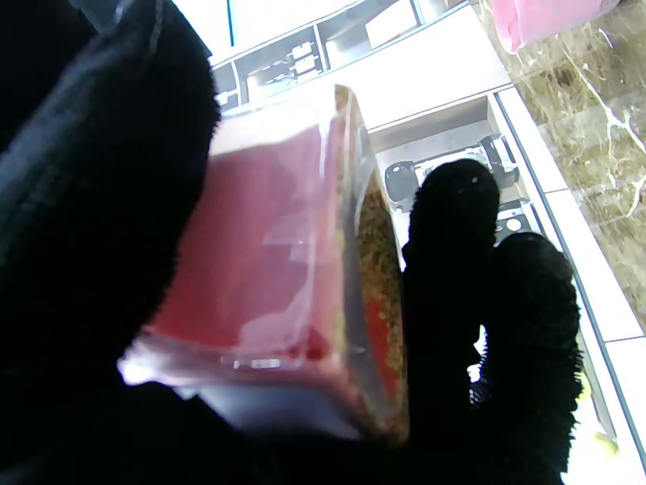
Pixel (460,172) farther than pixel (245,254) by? Estimated 0.024 meters.
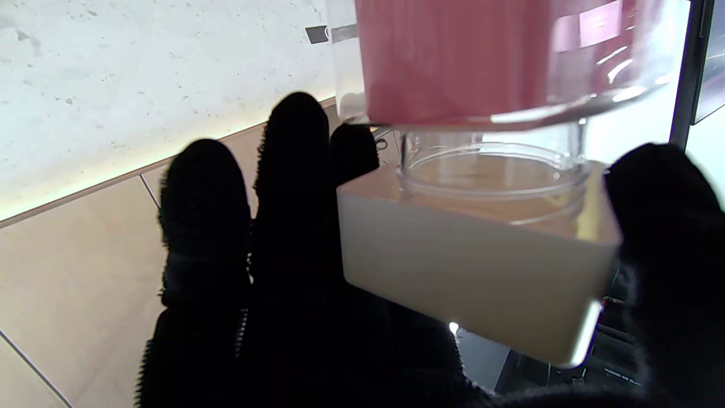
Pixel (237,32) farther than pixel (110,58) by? Estimated 0.138 meters.
